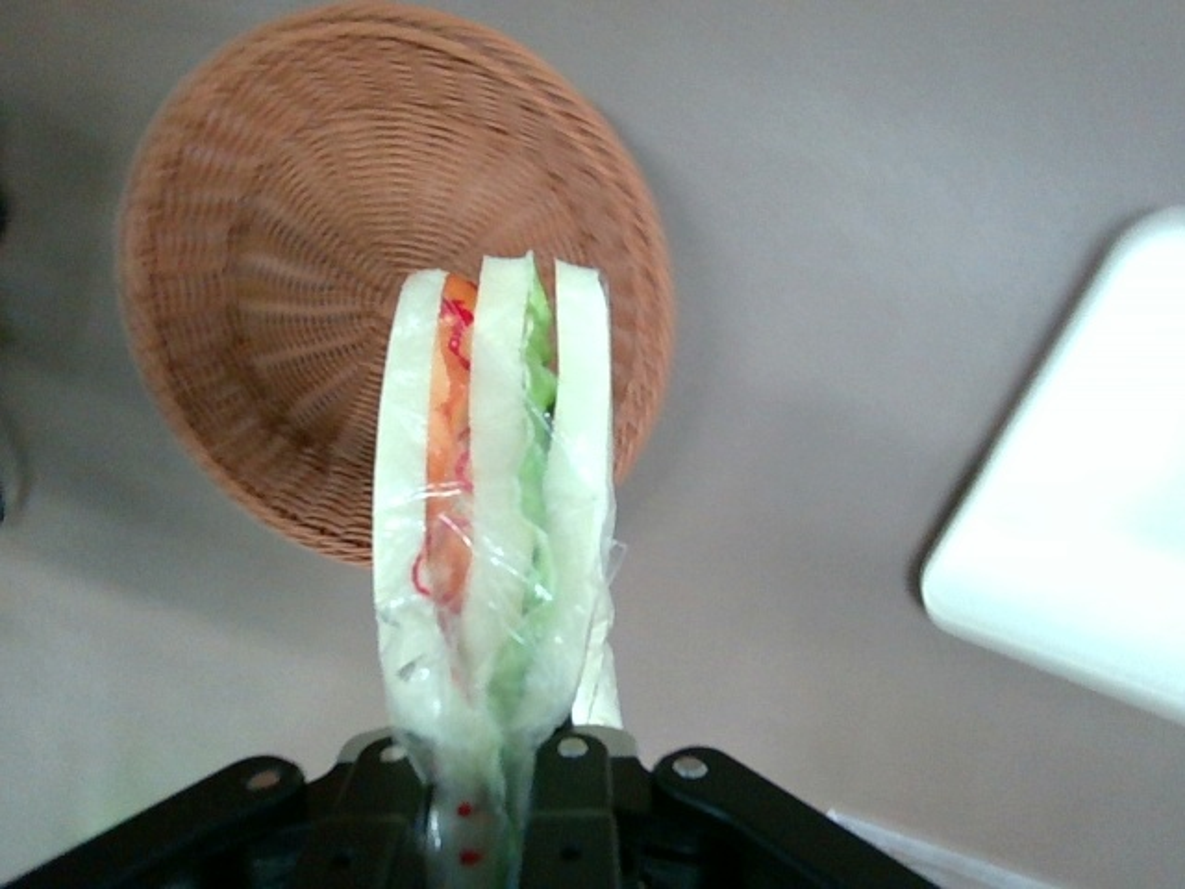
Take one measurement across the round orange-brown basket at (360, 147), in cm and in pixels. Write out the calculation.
Real size ≈ 29.0 cm
Edge pixels: (134, 353), (643, 185)
Apparent size = √((643 − 134)² + (353 − 185)²) = 536 px
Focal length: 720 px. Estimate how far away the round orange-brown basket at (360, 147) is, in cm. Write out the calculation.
Distance from the camera = focal length × real size ÷ apparent size = 720 × 29.0 ÷ 536 = 39.0 cm
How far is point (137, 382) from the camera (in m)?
0.458
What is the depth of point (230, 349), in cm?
42.5
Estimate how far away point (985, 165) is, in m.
0.384
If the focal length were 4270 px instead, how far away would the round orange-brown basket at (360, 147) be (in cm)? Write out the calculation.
Distance from the camera = focal length × real size ÷ apparent size = 4270 × 29.0 ÷ 536 = 231.0 cm
